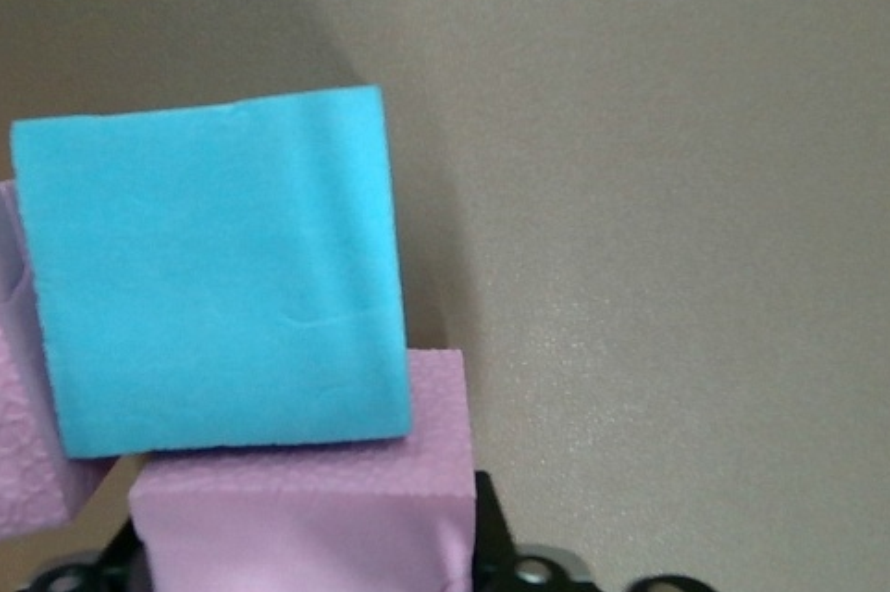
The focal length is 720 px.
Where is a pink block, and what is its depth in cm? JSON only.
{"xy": [311, 563], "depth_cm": 12.3}
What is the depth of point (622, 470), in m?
0.186
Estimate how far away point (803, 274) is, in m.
0.178
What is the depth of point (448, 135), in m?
0.173
